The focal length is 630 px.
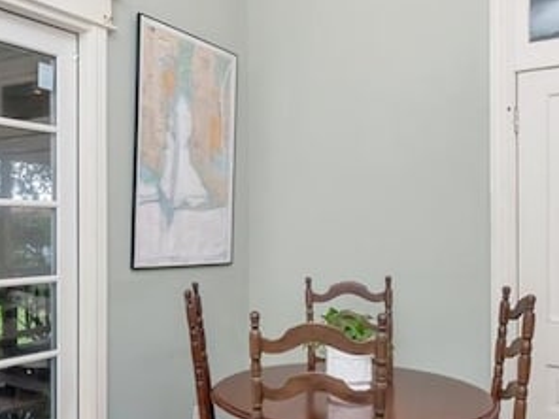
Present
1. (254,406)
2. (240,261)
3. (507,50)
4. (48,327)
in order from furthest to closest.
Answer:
(240,261)
(507,50)
(48,327)
(254,406)

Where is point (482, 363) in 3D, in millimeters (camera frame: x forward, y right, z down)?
(3199, 969, 749)

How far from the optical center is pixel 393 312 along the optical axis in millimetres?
3397

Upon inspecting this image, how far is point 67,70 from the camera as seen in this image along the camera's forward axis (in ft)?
8.72

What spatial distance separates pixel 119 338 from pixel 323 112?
5.50ft

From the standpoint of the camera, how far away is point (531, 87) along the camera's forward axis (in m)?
3.13

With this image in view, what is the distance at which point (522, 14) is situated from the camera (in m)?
3.16

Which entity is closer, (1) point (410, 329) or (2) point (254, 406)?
(2) point (254, 406)

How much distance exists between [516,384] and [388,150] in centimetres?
148

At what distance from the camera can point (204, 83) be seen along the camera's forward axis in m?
3.38

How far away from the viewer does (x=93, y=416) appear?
8.79ft

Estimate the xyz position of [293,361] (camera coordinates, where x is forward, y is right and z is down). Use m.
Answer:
(3.60, 0.07, 0.86)

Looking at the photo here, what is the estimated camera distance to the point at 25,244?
2493 mm

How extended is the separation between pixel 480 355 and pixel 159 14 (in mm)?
2294

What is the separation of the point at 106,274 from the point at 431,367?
1712 millimetres

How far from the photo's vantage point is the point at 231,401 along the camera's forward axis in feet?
7.50

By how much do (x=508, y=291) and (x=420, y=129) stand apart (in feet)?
3.19

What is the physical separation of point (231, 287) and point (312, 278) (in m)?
0.47

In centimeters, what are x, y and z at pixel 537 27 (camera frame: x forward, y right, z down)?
(314, 119, -85)

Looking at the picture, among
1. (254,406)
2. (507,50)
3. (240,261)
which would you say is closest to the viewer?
(254,406)

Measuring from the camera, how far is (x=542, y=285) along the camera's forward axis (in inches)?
122

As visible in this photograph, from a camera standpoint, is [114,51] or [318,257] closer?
[114,51]
